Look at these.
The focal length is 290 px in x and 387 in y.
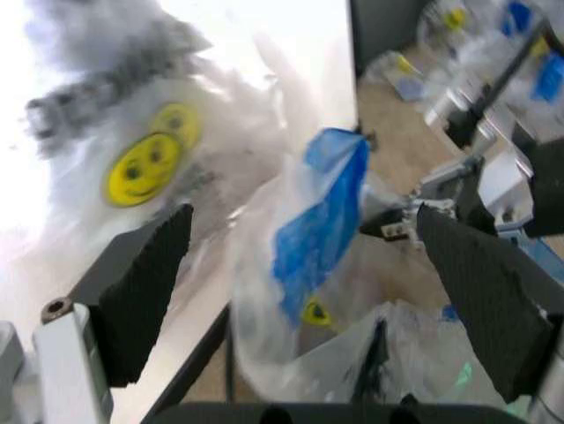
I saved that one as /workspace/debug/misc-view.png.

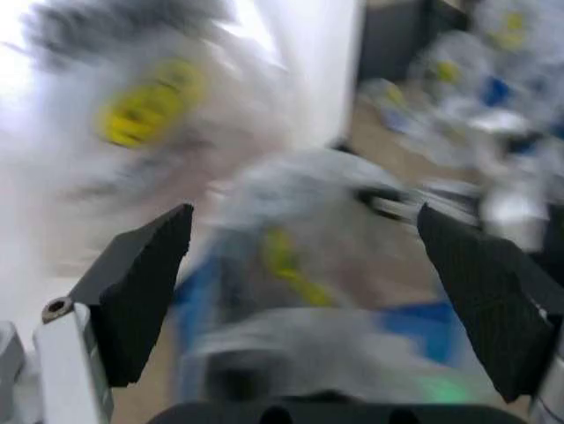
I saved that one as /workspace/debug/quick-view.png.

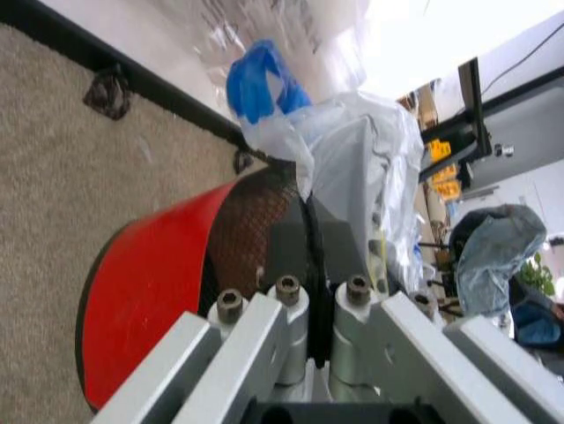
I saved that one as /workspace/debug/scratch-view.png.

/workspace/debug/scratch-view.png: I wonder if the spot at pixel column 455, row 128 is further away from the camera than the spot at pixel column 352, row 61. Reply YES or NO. YES
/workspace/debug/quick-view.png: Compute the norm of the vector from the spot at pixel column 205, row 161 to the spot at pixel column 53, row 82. Somewhere around 20.7 cm.
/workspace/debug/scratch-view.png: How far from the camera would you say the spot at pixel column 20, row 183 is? The camera is 34.2 cm from the spot at pixel column 20, row 183.
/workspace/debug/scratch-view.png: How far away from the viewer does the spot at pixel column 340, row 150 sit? 17.5 cm, roughly.
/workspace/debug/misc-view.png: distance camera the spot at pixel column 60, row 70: Roughly 28.8 cm.
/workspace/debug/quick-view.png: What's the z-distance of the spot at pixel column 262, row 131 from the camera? Around 40.6 cm.
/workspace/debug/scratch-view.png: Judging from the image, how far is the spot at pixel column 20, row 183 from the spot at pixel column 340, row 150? Looks like 39.0 cm.
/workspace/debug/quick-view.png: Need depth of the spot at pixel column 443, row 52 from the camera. The camera is 98.9 cm from the spot at pixel column 443, row 52.
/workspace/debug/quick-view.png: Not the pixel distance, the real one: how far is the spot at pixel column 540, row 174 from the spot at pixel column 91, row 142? Best guess: 94.9 cm.
